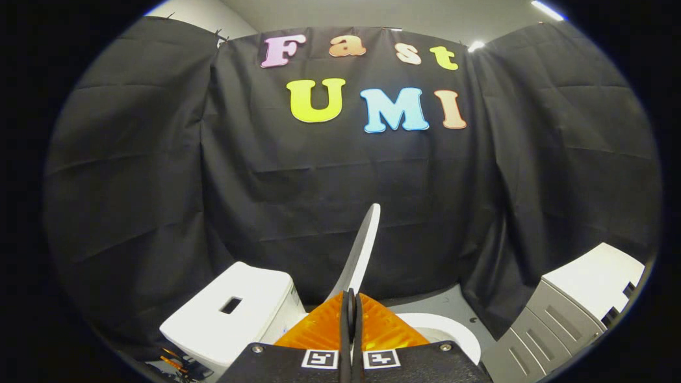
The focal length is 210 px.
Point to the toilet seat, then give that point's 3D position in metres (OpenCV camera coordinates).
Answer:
(444, 333), at (0.242, 0.387, 0.354)

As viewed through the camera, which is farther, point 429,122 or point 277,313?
point 429,122

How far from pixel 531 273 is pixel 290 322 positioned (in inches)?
44.23

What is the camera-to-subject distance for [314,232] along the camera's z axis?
1.093 metres

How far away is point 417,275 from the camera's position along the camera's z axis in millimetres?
1117

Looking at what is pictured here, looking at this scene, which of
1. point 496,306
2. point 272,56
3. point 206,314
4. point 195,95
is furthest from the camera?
point 272,56

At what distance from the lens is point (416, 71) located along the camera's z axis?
1086 mm

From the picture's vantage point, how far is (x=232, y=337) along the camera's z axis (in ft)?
0.792

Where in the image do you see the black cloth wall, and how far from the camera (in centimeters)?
(297, 177), 108.3 centimeters

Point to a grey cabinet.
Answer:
(557, 326)

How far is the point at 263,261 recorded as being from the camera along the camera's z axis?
1070 mm

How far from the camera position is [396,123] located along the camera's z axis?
1093 mm

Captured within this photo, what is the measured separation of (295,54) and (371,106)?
25.43 inches

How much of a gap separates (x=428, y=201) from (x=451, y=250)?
15.78 inches

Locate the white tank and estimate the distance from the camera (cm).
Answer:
(229,313), 32.0 cm

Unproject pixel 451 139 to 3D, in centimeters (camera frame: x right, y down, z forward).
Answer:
(63.9, -36.1, 109.5)

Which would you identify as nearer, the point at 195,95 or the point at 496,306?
the point at 496,306

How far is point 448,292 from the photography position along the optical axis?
1080mm

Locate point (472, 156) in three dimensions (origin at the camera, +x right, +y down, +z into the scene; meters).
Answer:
(0.794, -0.259, 1.101)

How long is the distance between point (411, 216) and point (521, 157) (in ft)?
2.491

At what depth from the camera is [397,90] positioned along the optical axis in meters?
1.084
